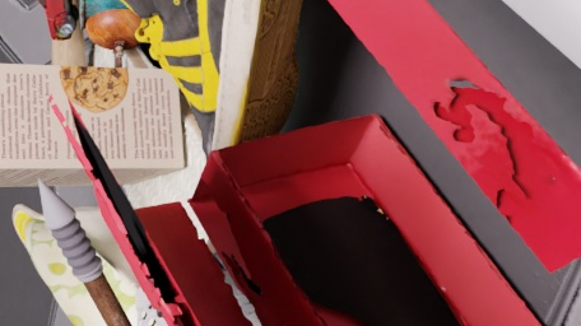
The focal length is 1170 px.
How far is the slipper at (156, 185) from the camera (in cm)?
89.7
